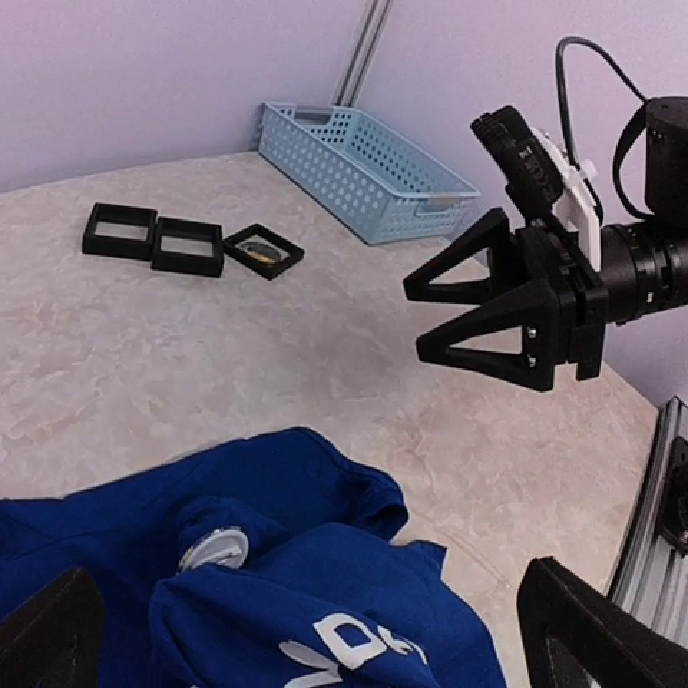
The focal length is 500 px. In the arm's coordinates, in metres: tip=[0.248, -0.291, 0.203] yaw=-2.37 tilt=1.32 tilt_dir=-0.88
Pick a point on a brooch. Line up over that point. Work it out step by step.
Brooch: at (215, 548)
Where the gripper would land: below the picture
Error right in the picture ≈ -0.004 m
Error up in the picture ≈ 0.068 m
Picture right, in the arm's axes = (cos(yaw), sin(yaw)) = (cos(-2.37), sin(-2.37)) = (-0.717, -0.697)
Picture up, in the arm's axes = (-sin(yaw), cos(yaw)) = (0.697, -0.717)
Move = error right * picture right + error up * picture up = -0.004 * (-0.717, -0.697) + 0.068 * (0.697, -0.717) = (0.050, -0.046) m
New position = tip + move = (0.248, -0.291) + (0.050, -0.046) = (0.298, -0.337) m
Length of the move = sqrt(0.050^2 + (-0.046)^2) = 0.068 m
Lined up before moving (within 0.02 m)? 0.068 >= 0.02, so no
